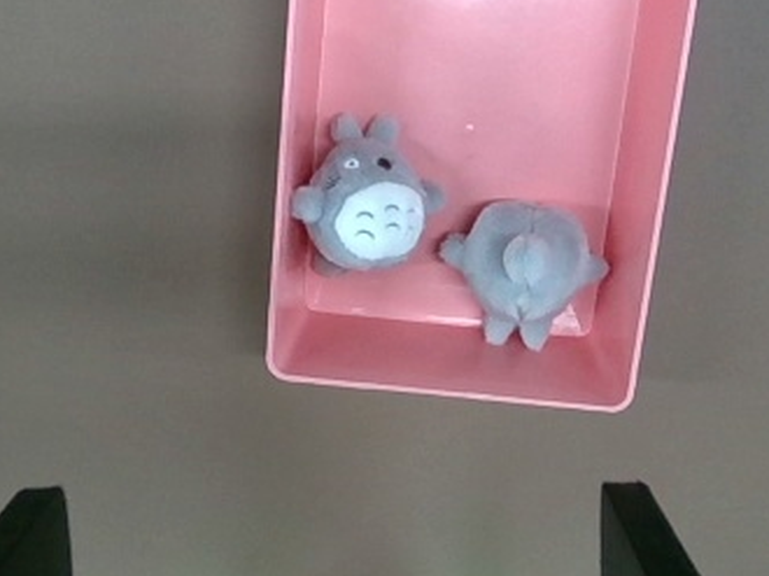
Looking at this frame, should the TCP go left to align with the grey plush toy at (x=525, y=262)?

no

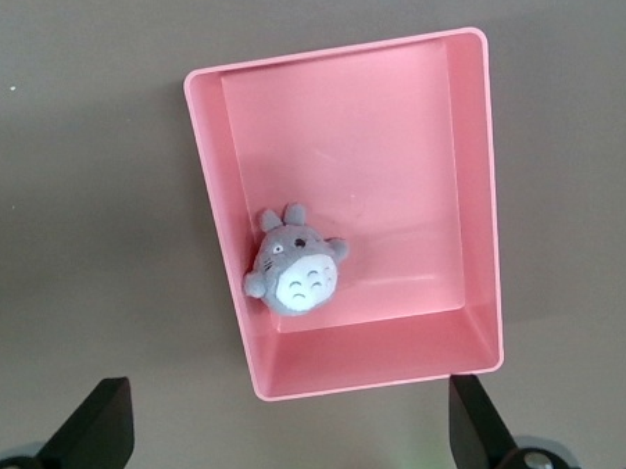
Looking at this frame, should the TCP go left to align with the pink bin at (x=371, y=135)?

no

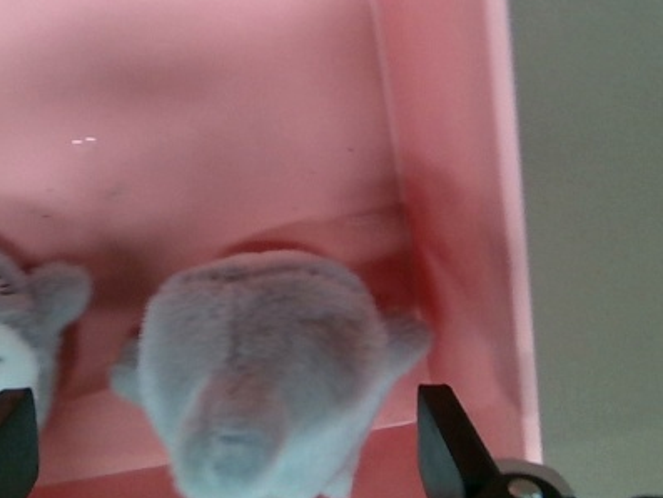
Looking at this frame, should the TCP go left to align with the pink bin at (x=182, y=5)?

yes

